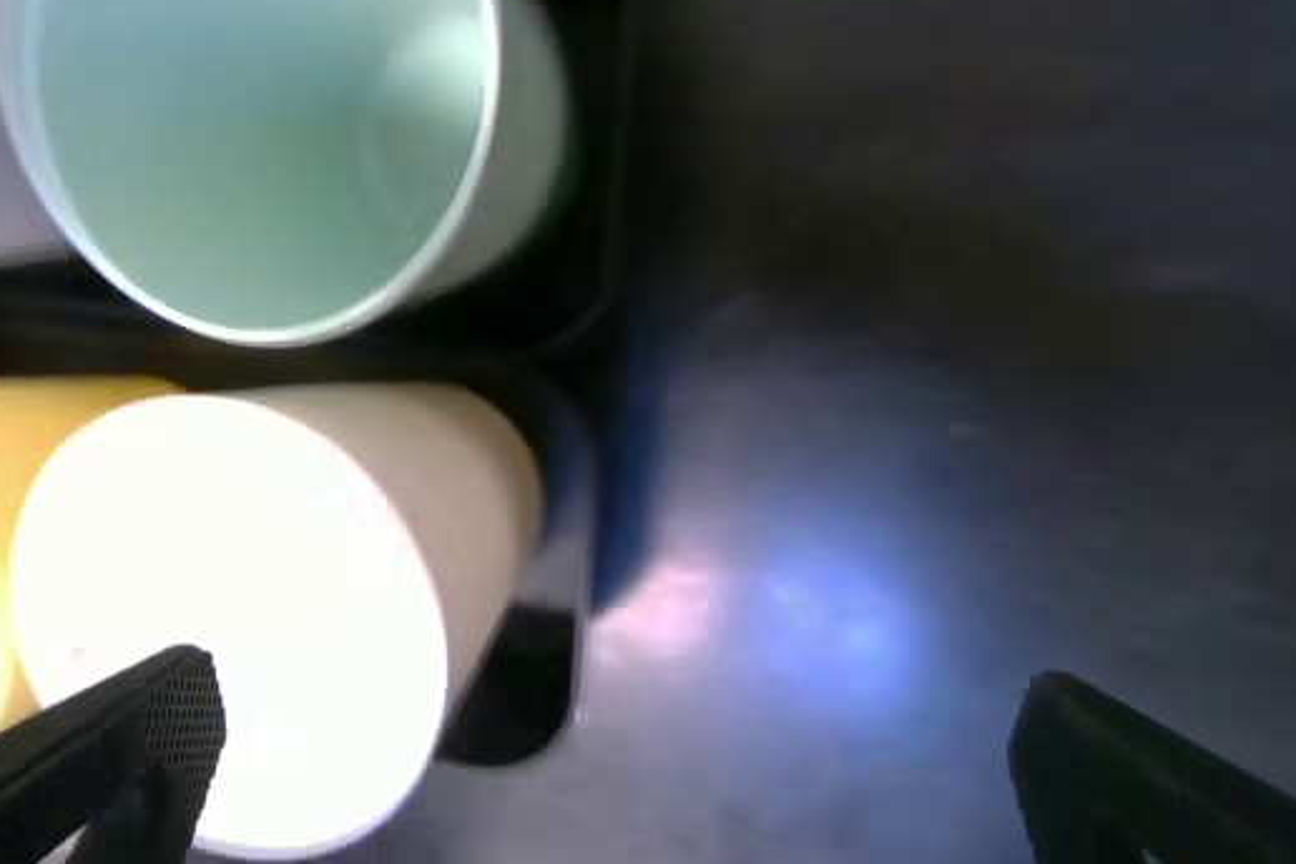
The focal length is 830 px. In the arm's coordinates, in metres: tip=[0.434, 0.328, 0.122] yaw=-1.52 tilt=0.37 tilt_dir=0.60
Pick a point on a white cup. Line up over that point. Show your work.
White cup: pixel (290, 528)
Going straight down, the gripper lands at: (714, 478)
Gap right in the image: about -0.053 m
Gap up in the image: about 0.011 m (measured in the arm's xy plane; from this camera angle, the point appears below the landing spot)
Image right, in the arm's axes = (cos(yaw), sin(yaw)) = (cos(-1.52), sin(-1.52)) = (0.051, -0.999)
Image up, in the arm's axes = (-sin(yaw), cos(yaw)) = (0.999, 0.051)
Move = gap right * image right + gap up * image up = -0.053 * (0.051, -0.999) + 0.011 * (0.999, 0.051) = (0.008, 0.054) m
Target = tip + move = (0.434, 0.328) + (0.008, 0.054) = (0.442, 0.382) m
Length of the move = sqrt(0.008^2 + 0.054^2) = 0.055 m
Lined up to begin with (within 0.02 m)? 0.055 >= 0.02, so no
